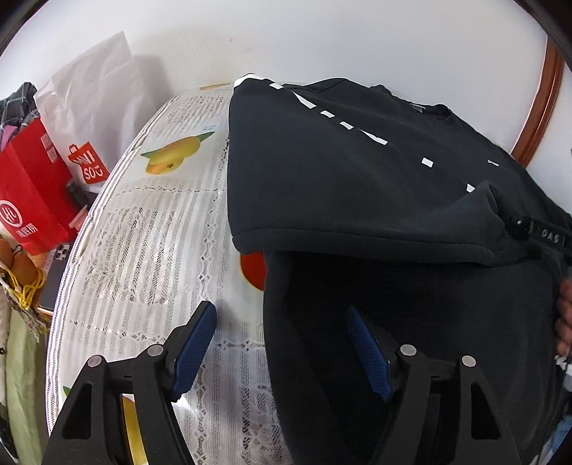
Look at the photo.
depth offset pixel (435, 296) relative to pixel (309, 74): -237 mm.
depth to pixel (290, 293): 114 mm.
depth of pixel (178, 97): 321 mm.
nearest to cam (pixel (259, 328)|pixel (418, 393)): Pixel (418, 393).
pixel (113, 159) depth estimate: 303 mm.
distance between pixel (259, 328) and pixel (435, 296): 107 mm.
